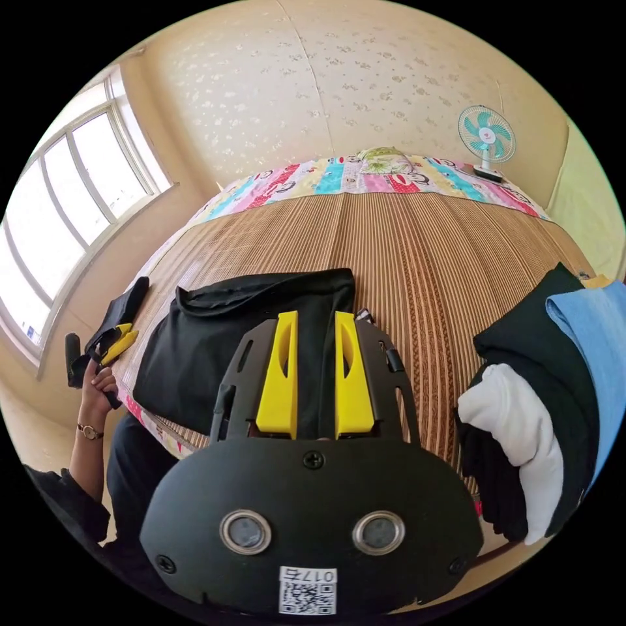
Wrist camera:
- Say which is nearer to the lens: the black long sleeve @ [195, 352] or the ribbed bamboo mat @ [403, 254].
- the black long sleeve
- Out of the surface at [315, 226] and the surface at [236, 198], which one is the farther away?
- the surface at [236, 198]
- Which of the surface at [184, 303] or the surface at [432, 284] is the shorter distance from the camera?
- the surface at [432, 284]
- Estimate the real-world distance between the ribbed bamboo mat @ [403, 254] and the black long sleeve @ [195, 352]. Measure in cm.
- 49.0 cm
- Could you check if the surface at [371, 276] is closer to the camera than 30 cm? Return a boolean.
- false
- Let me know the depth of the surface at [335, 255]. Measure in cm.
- 41.5 cm
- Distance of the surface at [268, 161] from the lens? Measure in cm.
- 116.9 cm
